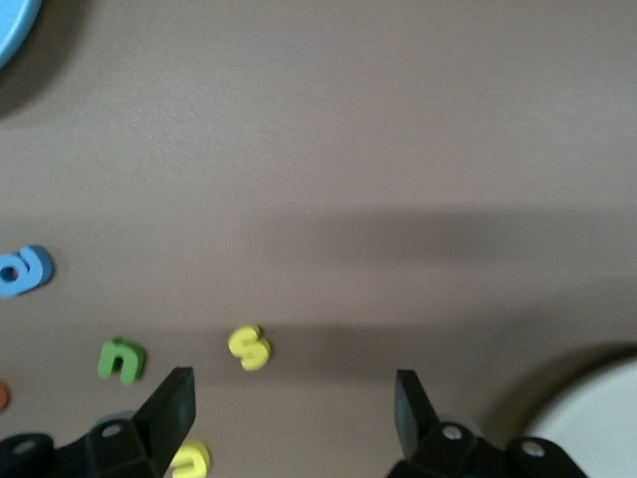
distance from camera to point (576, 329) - 23.6 cm
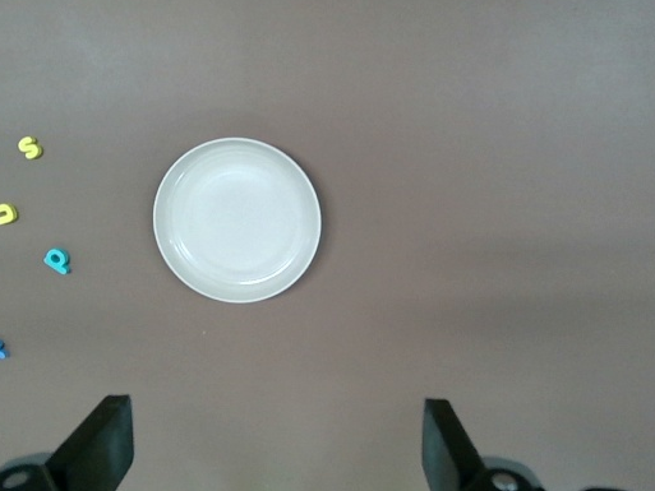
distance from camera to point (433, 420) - 13.7 cm
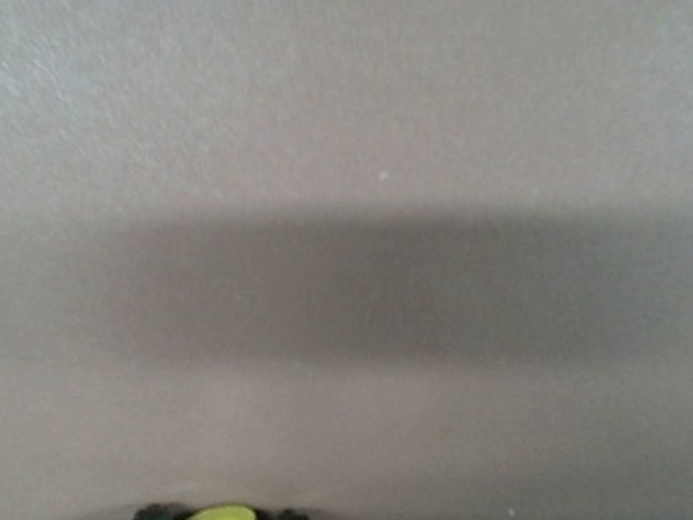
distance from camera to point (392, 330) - 15.5 cm
